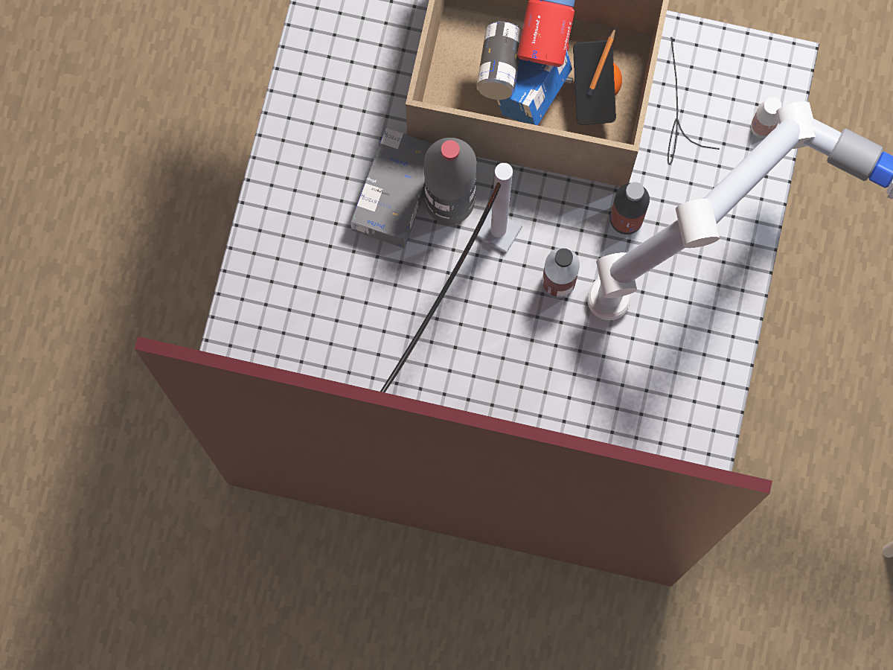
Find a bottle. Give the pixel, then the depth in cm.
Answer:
[449, 180], 359.1 cm

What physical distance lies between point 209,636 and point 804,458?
132.8cm

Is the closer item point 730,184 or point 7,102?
point 730,184

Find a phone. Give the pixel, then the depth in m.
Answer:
[603,88], 3.794 m

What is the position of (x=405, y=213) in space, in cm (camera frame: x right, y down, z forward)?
(-7.2, -21.2, 377.5)

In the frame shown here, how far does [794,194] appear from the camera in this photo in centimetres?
478.0

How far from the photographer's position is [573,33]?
3.904m

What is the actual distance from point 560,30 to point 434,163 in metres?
0.323

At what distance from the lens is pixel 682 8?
4.871 metres

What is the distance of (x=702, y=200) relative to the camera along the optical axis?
3362mm

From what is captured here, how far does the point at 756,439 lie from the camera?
466.5cm

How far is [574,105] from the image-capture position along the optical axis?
12.714 ft

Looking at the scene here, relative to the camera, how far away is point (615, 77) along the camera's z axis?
3809mm

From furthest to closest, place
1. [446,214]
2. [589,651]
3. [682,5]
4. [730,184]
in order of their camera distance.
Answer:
[682,5]
[589,651]
[446,214]
[730,184]

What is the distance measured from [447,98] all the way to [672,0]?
116.6 centimetres

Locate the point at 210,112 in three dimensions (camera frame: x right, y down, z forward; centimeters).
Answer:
(-52.5, -49.7, 482.0)

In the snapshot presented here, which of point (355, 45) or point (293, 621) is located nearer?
point (355, 45)

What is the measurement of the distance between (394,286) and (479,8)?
538 millimetres

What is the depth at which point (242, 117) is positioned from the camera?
4.817m
